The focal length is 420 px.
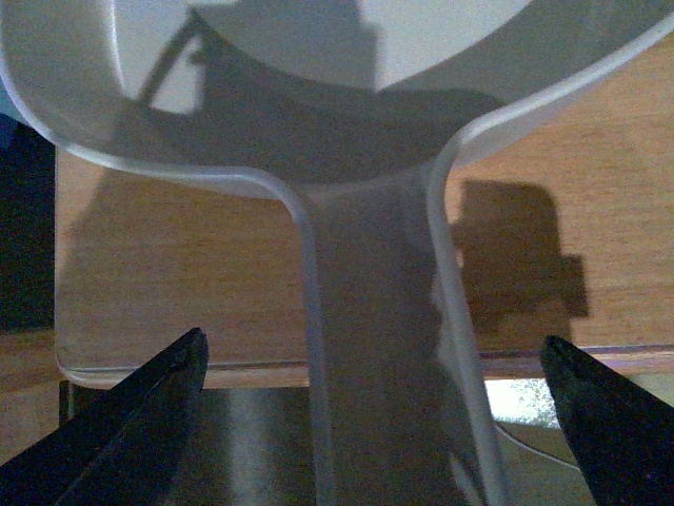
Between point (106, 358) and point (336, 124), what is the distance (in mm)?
127

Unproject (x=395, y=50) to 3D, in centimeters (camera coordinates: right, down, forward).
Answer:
(2.3, -7.9, 15.9)

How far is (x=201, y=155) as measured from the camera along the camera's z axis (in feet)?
0.523

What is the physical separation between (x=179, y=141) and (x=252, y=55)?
4.6cm

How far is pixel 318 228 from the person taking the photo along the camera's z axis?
0.084m

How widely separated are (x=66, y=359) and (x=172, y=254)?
6.0 cm

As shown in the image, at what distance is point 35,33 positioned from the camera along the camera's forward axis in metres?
0.144

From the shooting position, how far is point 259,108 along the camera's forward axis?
16.5 centimetres

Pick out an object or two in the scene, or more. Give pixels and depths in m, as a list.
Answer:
- dustpan (317, 138): 0.158 m
- table (527, 158): 0.146 m

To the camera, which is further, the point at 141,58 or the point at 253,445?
the point at 253,445

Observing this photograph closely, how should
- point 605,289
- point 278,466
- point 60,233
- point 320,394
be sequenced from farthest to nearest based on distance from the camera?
point 278,466
point 60,233
point 605,289
point 320,394

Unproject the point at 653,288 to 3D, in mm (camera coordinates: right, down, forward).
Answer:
(103, 10, 135)

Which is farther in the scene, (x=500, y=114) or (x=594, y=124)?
(x=594, y=124)

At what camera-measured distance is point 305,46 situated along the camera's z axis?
0.166 meters

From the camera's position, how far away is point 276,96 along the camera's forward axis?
165 mm

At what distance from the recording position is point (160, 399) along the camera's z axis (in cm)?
7.9

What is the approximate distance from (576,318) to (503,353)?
1.03 inches

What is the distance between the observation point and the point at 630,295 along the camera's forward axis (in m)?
0.136
